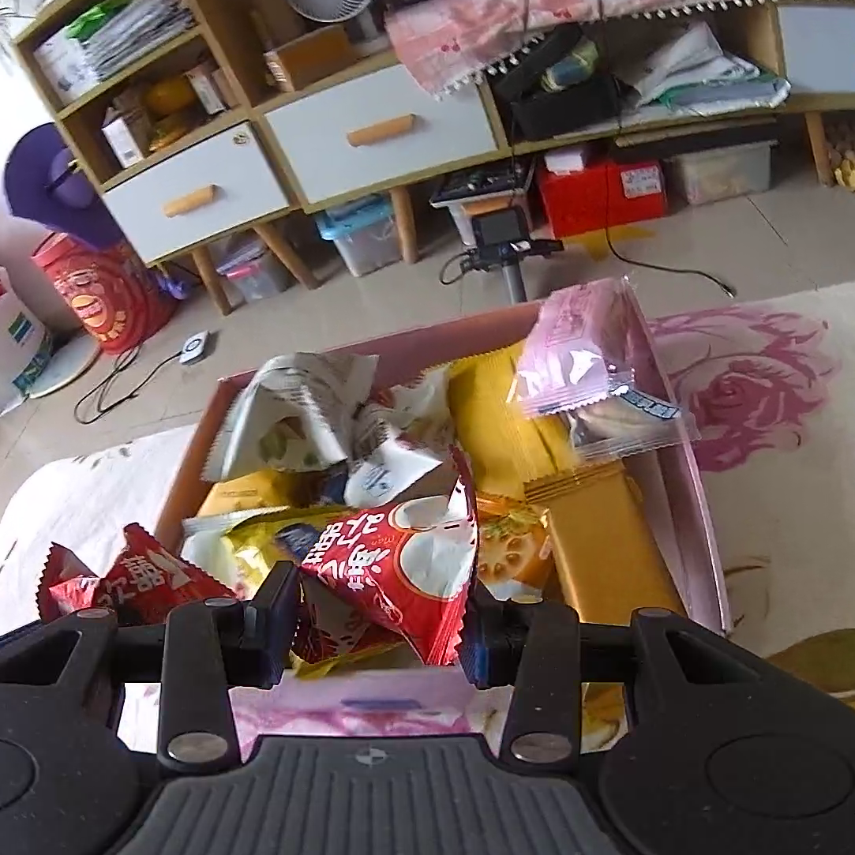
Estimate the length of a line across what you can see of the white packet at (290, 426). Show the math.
Real size ≈ 5.5 cm
Edges: (283, 355), (296, 471)
Apparent size = sqrt((296 - 283)^2 + (471 - 355)^2) = 117 px
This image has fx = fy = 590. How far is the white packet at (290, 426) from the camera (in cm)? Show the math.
Distance from the camera = focal length * real size / apparent size = 590 * 5.5 / 117 = 27.7 cm
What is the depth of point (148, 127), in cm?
101.8
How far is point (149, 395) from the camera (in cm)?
118.9
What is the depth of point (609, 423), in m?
0.213
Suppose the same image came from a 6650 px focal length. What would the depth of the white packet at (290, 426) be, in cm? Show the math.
Distance from the camera = focal length * real size / apparent size = 6650 * 5.5 / 117 = 312.6 cm
